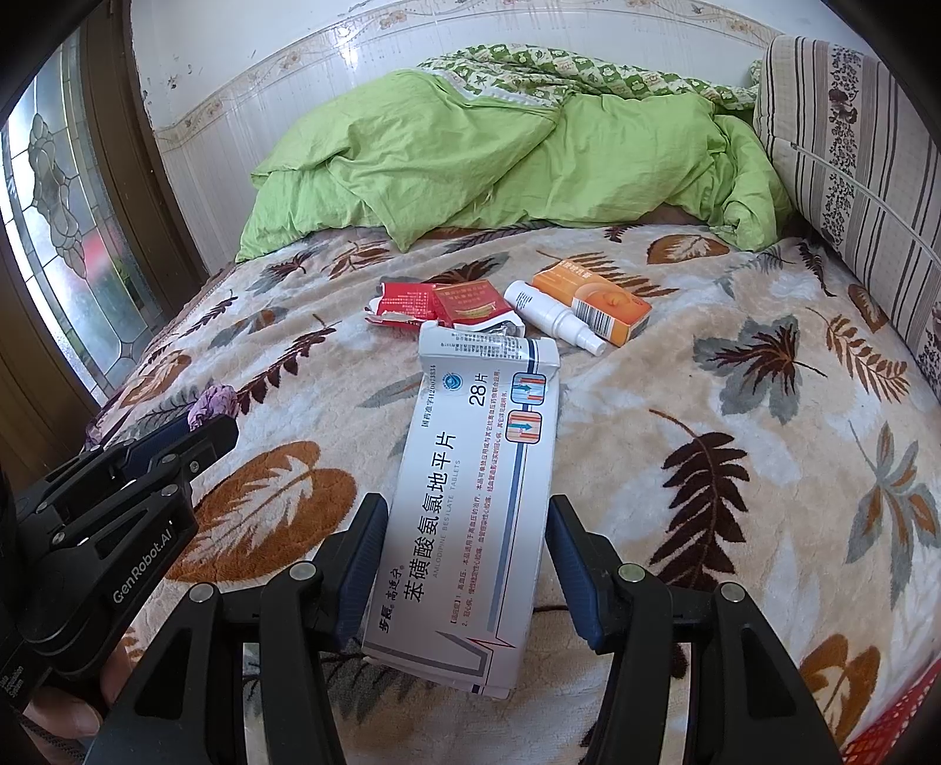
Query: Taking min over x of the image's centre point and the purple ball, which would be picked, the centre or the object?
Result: the object
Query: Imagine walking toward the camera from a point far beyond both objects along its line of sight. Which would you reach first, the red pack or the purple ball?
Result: the red pack
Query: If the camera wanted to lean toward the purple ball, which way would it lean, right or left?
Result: left
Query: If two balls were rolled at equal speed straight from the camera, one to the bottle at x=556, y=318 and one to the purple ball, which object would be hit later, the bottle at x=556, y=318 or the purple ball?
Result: the bottle
